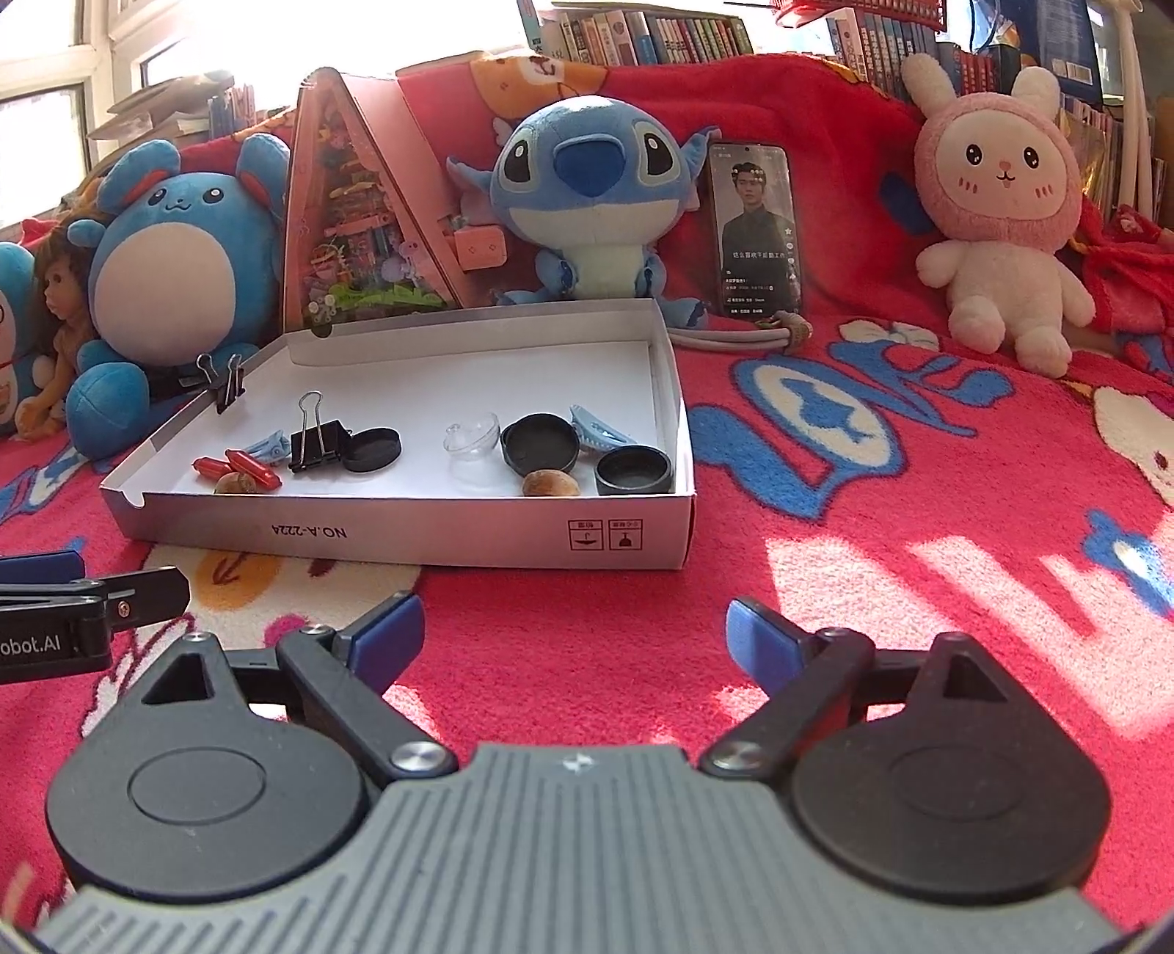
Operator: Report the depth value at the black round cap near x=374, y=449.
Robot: Around 0.282 m
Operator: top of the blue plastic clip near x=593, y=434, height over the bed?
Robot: Around 0.021 m
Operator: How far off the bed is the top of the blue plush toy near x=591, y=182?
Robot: Around 0.169 m
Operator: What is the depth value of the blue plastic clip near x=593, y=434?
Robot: Around 0.261 m
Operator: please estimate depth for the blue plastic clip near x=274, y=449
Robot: Around 0.275 m
